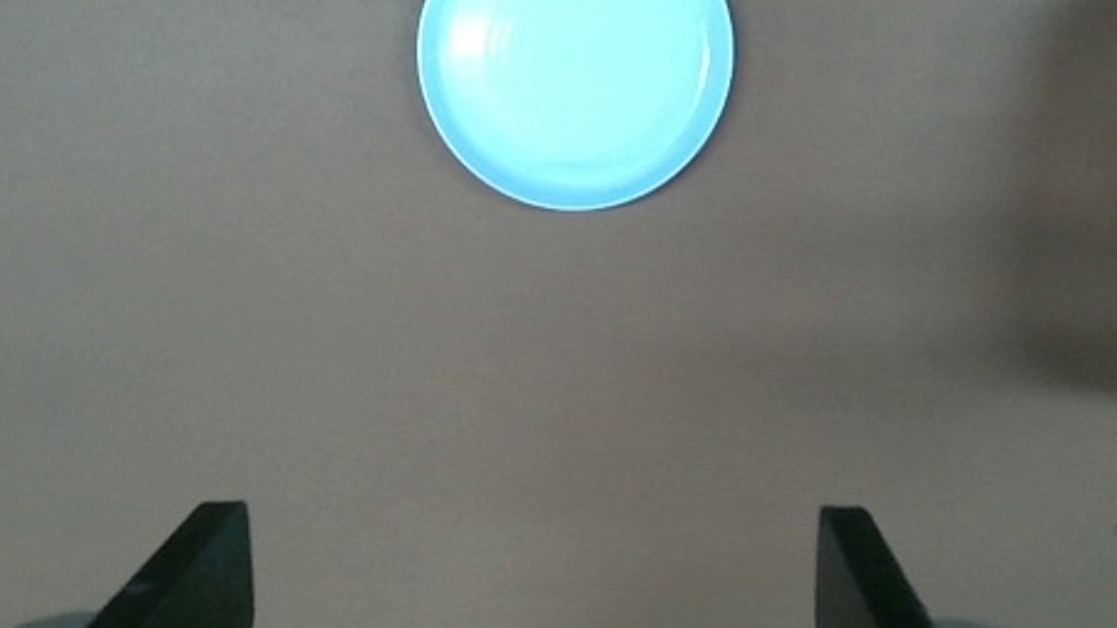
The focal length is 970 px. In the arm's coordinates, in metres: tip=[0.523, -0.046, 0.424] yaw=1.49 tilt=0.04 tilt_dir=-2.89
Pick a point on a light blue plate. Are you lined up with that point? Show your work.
Light blue plate: pixel (577, 35)
Where the gripper would land: (586, 259)
Error right in the picture ≈ -0.003 m
Error up in the picture ≈ 0.136 m
Picture right, in the arm's axes = (cos(yaw), sin(yaw)) = (cos(1.49), sin(1.49)) = (0.081, 0.997)
Picture up, in the arm's axes = (-sin(yaw), cos(yaw)) = (-0.997, 0.081)
Move = error right × picture right + error up × picture up = -0.003 × (0.081, 0.997) + 0.136 × (-0.997, 0.081) = (-0.136, 0.008) m
New position = tip + move = (0.523, -0.046) + (-0.136, 0.008) = (0.387, -0.038) m
Distance to move = √((-0.136)² + 0.008²) = 0.136 m
Lined up (within 0.02 m)? 0.136 ≥ 0.02, so no
